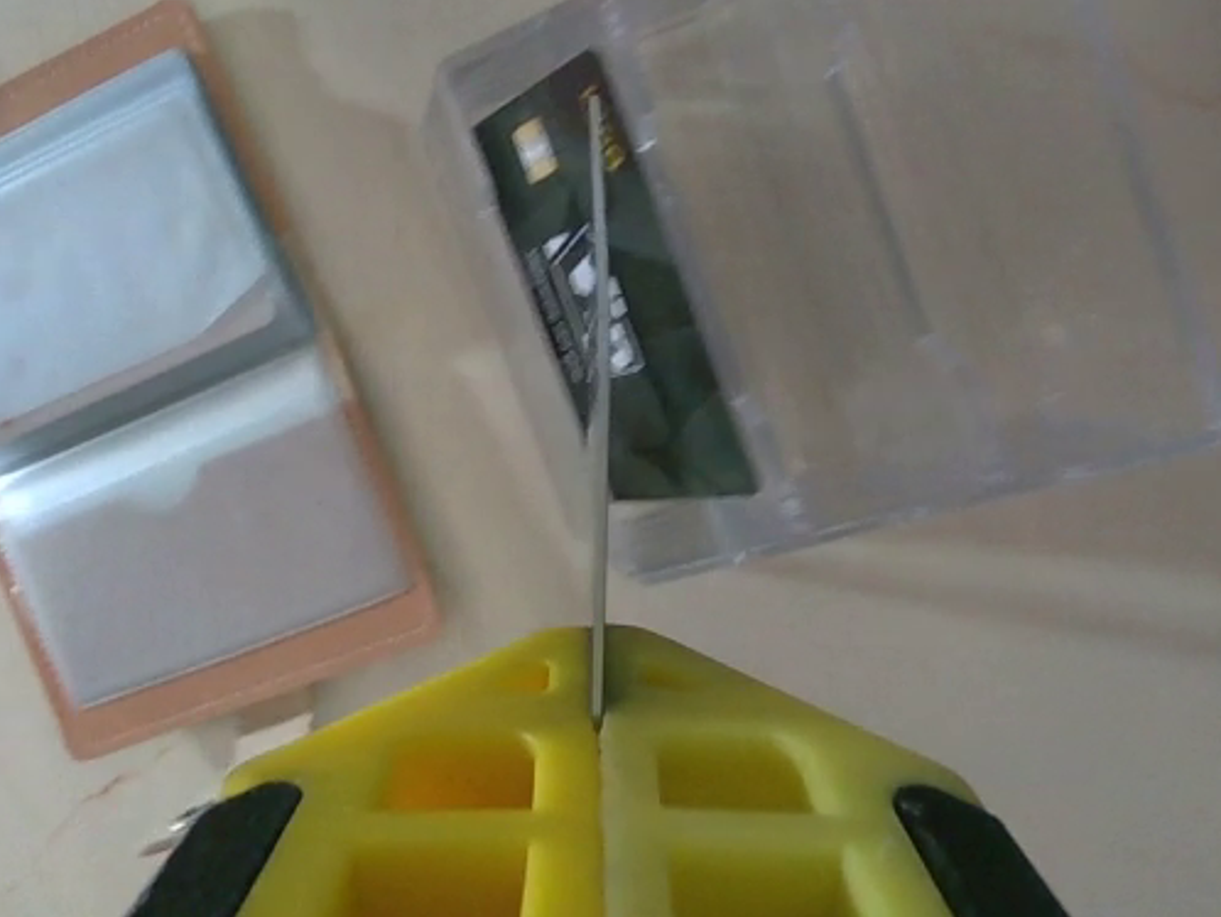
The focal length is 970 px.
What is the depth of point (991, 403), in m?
0.21
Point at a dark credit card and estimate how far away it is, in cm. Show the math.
Pixel: (673, 432)
Edges: (532, 86), (683, 495)
Apparent size = sqrt((683 - 532)^2 + (495 - 86)^2) = 436 px
Actual size: about 8.5 cm
Depth = focal length * actual size / apparent size = 970 * 8.5 / 436 = 18.9 cm
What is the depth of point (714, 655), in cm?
22.4
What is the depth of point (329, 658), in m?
0.22
